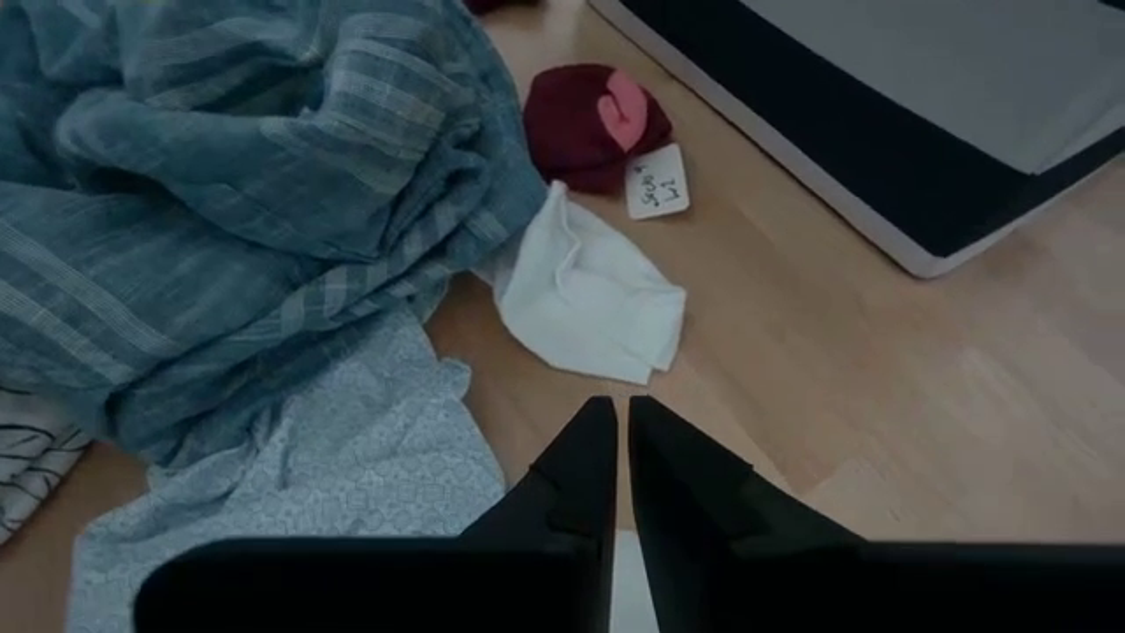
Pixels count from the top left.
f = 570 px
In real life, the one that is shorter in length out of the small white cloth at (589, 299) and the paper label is the paper label.
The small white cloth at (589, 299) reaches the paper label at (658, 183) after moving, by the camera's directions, 0.04 metres to the right, 0.07 metres up and 0.05 metres forward.
